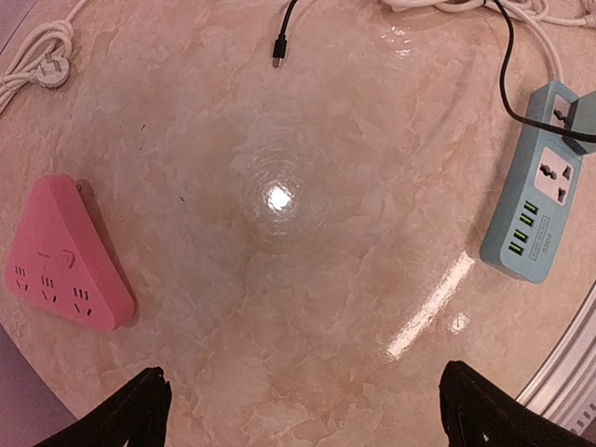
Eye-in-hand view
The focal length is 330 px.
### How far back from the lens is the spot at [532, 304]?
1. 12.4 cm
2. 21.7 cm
2.

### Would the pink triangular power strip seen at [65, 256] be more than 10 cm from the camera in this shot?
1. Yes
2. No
1.

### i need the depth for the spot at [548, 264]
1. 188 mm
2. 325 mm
1.

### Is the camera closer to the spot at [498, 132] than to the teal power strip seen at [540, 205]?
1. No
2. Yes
1.

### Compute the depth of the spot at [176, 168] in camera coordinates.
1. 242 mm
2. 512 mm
1.

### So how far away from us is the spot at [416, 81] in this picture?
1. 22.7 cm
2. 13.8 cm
1.

